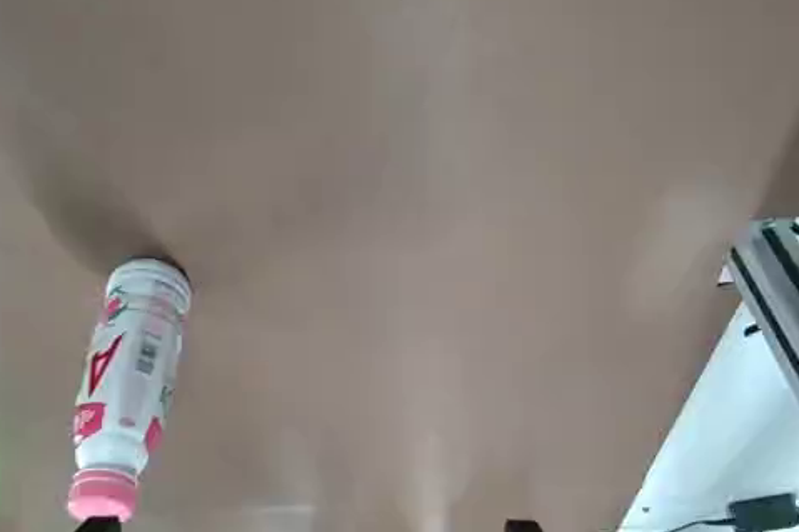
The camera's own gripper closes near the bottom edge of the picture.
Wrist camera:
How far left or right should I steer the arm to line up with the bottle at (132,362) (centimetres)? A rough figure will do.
left by 15
